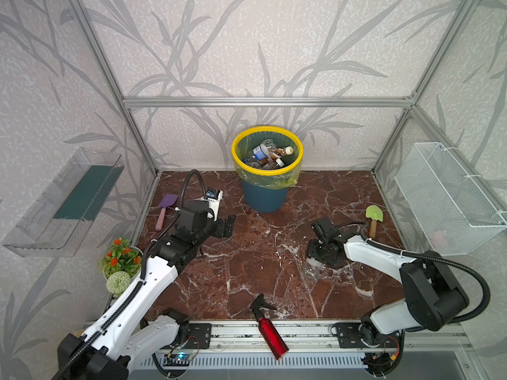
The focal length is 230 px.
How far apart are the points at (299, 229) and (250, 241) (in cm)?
22.3
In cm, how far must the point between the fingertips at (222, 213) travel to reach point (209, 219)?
11.4
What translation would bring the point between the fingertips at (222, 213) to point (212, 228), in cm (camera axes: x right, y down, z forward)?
-1.1, 3.2, -11.8
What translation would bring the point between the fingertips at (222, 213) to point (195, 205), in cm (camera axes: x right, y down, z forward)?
-4.1, -4.0, -19.9
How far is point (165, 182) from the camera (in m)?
1.20
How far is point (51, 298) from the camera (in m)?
0.66
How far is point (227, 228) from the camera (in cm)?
69.7
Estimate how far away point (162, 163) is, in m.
1.25
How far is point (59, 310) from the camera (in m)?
0.68
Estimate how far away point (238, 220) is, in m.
1.04
